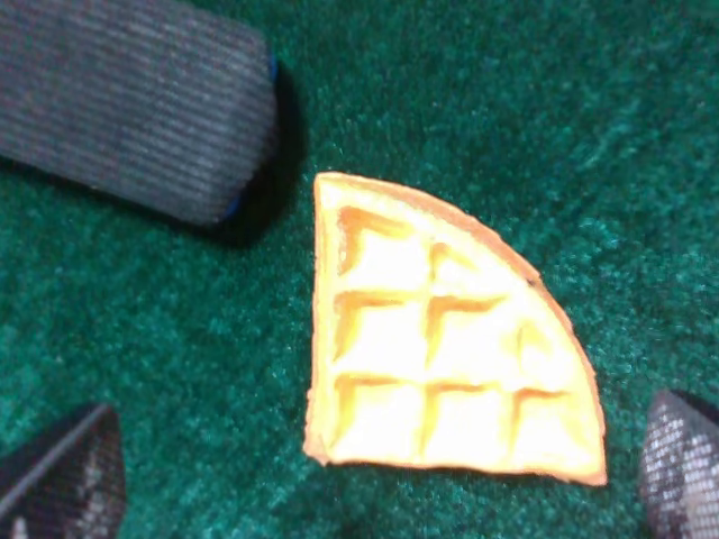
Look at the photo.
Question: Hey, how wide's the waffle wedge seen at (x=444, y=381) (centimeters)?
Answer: 7.2

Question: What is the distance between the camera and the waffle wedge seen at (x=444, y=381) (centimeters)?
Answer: 18.0

